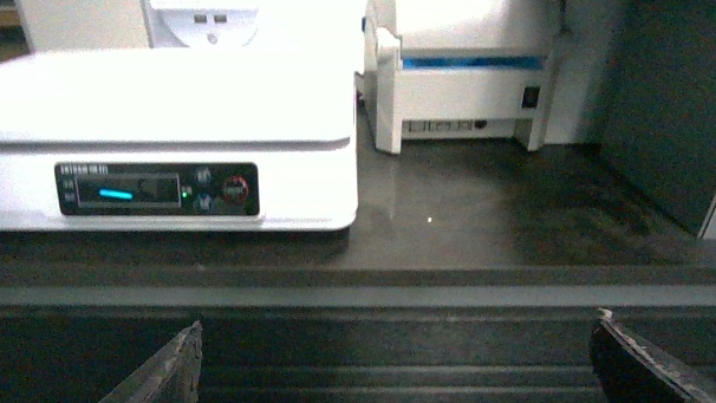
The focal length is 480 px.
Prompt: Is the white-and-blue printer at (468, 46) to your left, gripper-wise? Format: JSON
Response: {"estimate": false}

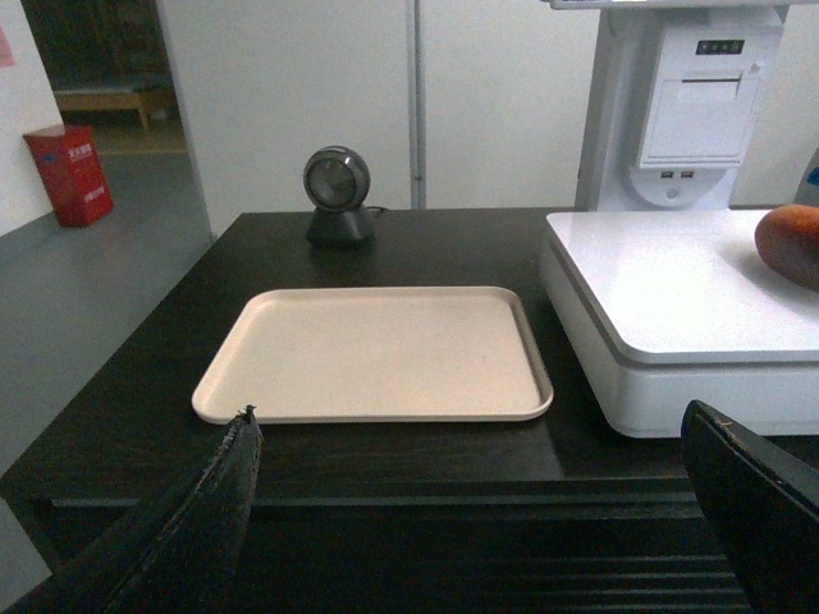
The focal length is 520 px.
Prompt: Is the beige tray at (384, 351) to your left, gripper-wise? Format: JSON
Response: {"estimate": true}

